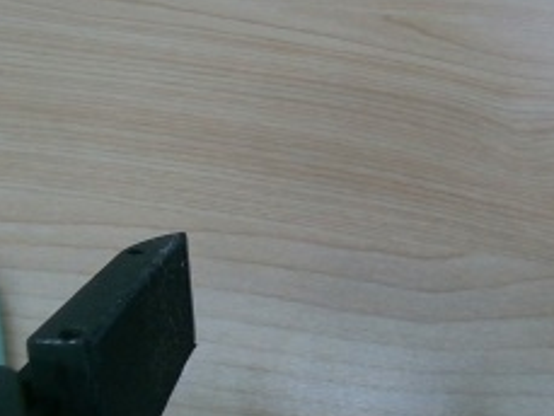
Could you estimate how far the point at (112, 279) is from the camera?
Approximately 3.2 inches
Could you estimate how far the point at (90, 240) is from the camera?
Approximately 6.3 inches
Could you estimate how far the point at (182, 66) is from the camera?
Approximately 7.6 inches
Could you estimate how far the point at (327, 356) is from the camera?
Approximately 5.3 inches
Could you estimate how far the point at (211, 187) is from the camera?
Approximately 6.5 inches
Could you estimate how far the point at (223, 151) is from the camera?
Approximately 6.7 inches
